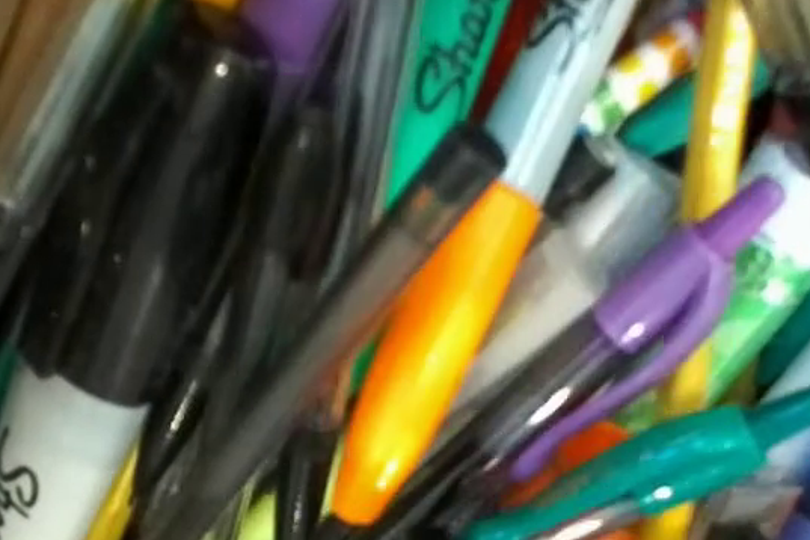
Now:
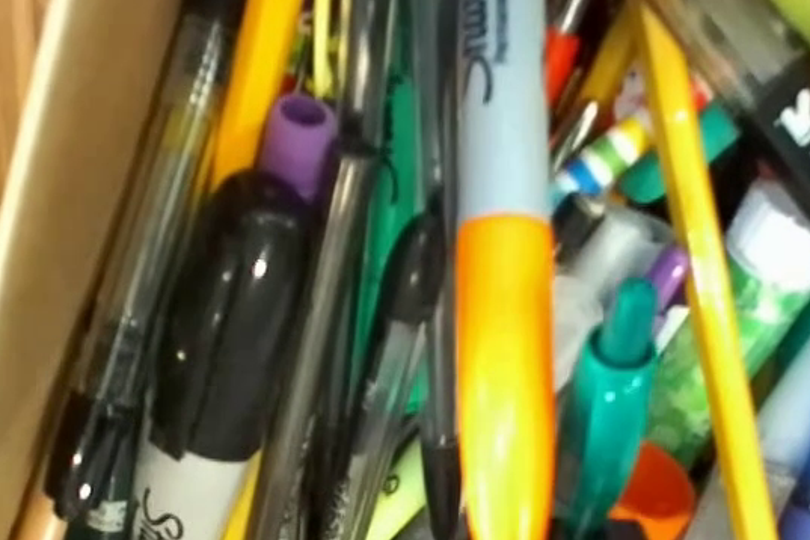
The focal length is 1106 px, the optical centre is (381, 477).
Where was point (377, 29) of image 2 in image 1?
out of view
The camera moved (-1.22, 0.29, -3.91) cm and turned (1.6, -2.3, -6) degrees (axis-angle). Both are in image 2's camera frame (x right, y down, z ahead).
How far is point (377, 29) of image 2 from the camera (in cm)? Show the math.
Same point in image 1: out of view, so can't triangulate
Estimated depth ≈ 15.9 cm
